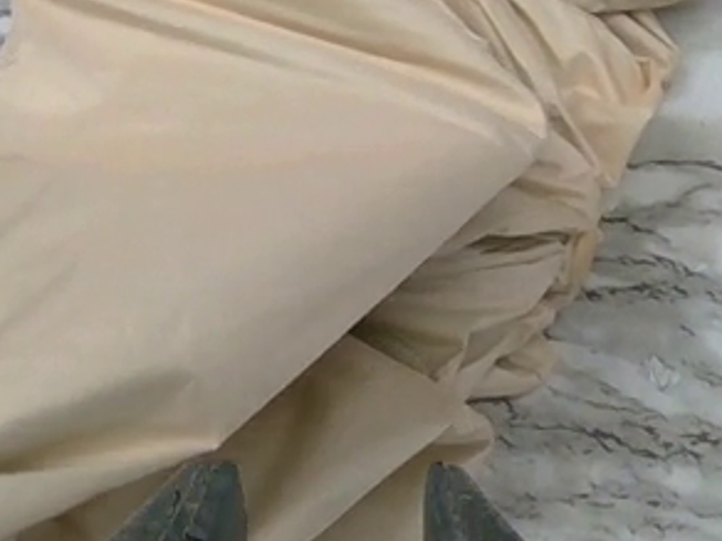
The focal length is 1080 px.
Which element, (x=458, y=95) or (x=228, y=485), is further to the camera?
(x=458, y=95)

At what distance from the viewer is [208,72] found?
9.17 inches

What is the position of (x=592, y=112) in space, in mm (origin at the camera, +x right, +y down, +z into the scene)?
(64, -44, 303)

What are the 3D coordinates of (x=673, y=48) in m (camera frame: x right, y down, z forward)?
(0.099, -0.070, 0.345)

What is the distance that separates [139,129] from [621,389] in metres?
0.165

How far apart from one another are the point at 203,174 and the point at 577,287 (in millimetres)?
144

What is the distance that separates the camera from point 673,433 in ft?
1.000

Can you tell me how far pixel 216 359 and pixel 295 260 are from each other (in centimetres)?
2.5

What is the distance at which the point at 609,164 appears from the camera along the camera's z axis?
1.009 ft

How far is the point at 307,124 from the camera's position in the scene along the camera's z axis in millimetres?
217

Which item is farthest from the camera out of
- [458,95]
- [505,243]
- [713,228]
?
[713,228]

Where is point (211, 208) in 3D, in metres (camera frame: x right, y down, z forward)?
(-0.028, -0.011, 0.204)

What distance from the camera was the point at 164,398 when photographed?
178 mm

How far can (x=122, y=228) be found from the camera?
0.204 meters

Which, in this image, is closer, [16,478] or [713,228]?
[16,478]

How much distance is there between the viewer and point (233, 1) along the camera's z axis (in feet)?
0.814

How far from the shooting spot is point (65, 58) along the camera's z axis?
243 millimetres

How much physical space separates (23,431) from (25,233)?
5.0cm

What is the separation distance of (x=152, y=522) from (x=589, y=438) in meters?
0.215

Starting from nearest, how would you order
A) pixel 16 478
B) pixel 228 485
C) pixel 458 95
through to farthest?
pixel 228 485, pixel 16 478, pixel 458 95

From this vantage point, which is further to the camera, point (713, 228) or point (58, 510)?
point (713, 228)

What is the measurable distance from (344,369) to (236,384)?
7.0 cm

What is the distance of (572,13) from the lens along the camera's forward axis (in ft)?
1.013
